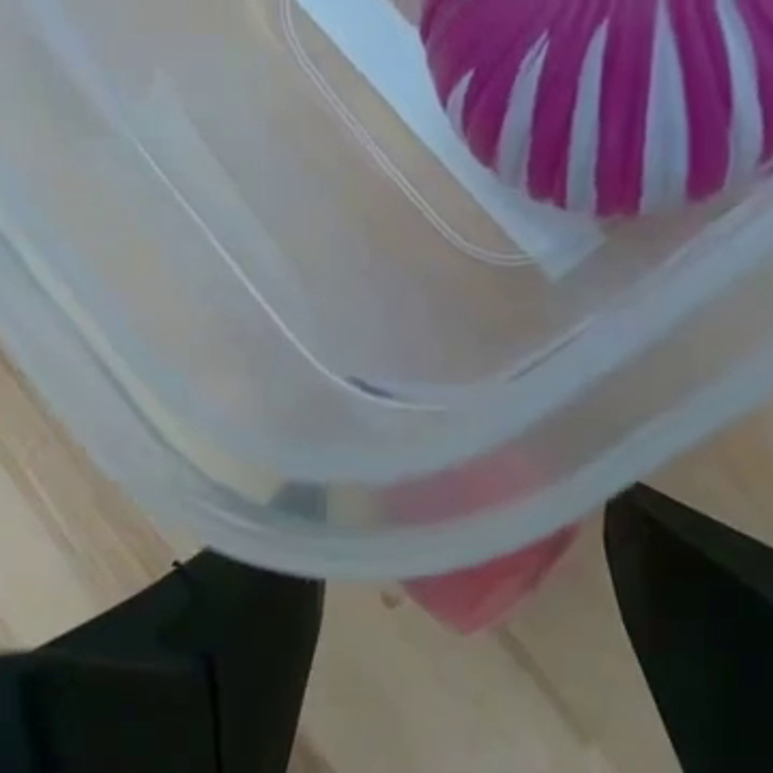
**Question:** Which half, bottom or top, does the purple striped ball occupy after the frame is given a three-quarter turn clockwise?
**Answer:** top

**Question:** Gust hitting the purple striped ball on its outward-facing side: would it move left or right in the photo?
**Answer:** left

